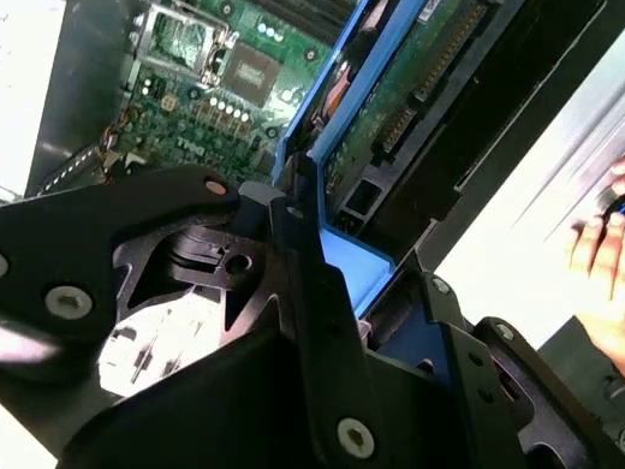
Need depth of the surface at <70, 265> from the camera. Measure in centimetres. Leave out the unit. 7.3
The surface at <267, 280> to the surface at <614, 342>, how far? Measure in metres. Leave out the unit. 0.505
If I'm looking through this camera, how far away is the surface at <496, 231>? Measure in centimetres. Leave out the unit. 48.8
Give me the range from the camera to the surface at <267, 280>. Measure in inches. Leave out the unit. 4.0
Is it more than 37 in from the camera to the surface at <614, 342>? No.
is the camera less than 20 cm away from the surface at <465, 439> Yes.
